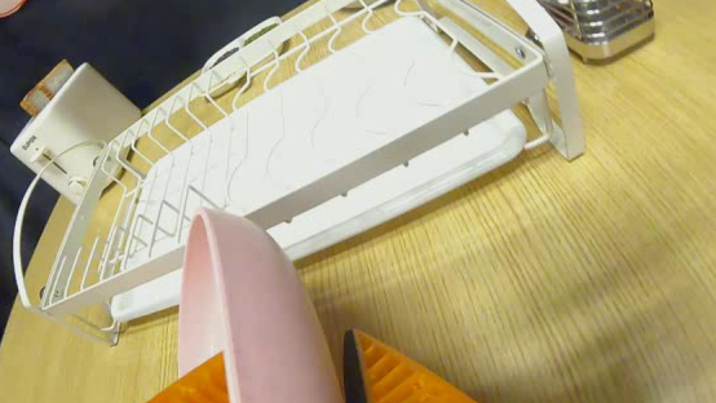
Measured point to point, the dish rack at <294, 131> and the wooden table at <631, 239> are 0.295m apart.
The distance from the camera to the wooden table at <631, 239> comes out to 0.182m.
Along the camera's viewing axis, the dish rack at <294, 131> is 0.378m out.
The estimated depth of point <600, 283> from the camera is 0.178m.
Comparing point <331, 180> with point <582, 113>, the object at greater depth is point <582, 113>.
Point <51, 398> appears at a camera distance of 0.306m.
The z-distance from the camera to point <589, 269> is 0.186m.
